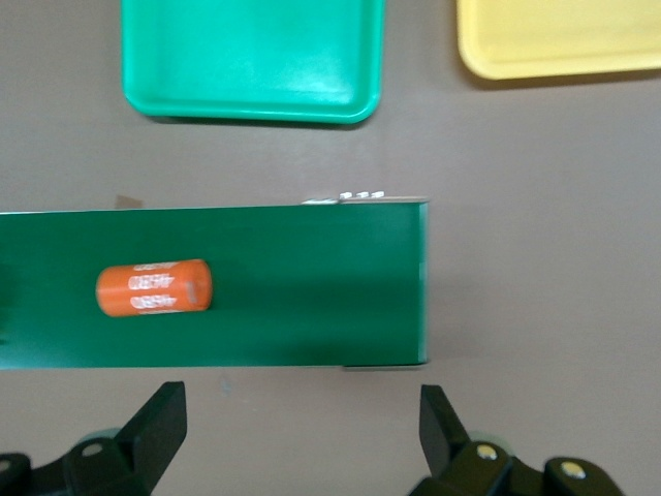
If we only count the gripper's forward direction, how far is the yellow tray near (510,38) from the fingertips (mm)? Roughly 263 mm.
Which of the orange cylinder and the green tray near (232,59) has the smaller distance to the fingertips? The orange cylinder.
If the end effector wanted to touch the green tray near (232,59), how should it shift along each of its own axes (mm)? Left by 90 mm; up by 226 mm; forward by 274 mm.
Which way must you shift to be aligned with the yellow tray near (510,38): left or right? Right.
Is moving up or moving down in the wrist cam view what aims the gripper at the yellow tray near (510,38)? Up.
